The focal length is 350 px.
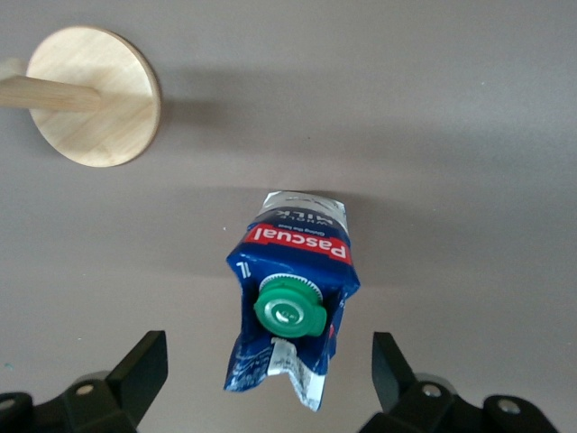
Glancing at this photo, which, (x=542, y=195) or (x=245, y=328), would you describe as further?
(x=542, y=195)

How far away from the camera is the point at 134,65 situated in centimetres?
31.0

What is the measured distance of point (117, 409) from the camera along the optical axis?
0.091m

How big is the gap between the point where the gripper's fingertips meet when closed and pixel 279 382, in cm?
27.6

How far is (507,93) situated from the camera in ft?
1.014

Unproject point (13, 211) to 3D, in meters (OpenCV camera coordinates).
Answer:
(-0.294, -0.009, 0.367)

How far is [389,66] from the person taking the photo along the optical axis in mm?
309

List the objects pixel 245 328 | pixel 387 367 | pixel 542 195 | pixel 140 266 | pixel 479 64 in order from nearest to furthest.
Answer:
pixel 387 367, pixel 245 328, pixel 479 64, pixel 542 195, pixel 140 266

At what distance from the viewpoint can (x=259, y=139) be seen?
0.332 meters

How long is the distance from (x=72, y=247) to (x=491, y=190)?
0.435 metres

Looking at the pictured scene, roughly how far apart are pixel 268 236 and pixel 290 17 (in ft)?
0.720

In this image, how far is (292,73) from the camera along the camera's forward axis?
1.033 feet

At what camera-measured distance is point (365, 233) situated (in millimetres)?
352

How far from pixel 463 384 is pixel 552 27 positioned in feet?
1.197

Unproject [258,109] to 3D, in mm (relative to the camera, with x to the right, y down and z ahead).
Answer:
(-31, -103, 325)

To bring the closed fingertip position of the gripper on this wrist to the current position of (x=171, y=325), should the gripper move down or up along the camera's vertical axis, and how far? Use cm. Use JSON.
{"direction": "down", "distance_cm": 5.7}

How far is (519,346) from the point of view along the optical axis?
377 millimetres

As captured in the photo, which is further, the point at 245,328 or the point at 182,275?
the point at 182,275

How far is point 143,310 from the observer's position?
392 millimetres

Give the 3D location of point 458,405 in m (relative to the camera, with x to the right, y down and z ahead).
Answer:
(0.049, 0.055, 0.102)

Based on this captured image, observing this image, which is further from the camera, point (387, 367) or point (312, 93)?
point (312, 93)

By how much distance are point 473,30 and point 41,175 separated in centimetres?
43.2

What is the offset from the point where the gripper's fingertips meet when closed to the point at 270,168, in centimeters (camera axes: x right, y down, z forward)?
(-1.0, -11.3, 17.5)

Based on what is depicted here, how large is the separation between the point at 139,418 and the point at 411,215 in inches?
11.35

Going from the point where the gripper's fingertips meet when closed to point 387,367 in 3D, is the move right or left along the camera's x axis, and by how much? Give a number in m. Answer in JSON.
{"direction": "right", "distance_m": 0.045}

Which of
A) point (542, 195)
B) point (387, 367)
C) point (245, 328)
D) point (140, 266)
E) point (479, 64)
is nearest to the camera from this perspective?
point (387, 367)

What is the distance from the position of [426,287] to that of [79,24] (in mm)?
417
